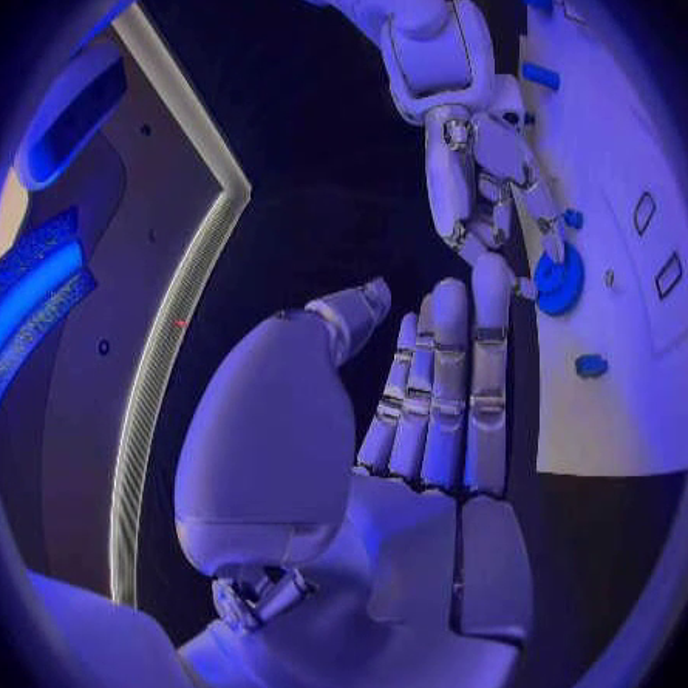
In this image, which is closer: the surface at (194, 272) or the surface at (169, 387)?
Answer: The surface at (169, 387).
How far off is the surface at (195, 218) from the surface at (194, 280)? I need it in cm.
Answer: 40 centimeters.
Straight-line distance, the surface at (169, 387) to the surface at (194, 272)? I need it in cm.
Answer: 63 centimeters.
Tell me how far into the scene the surface at (194, 280) sits, measured from the camera. I need it in cm.
Answer: 121 centimeters.
Could you check if the surface at (195, 218) is closer to the camera than 50 centimeters? Yes or no?
Answer: No.
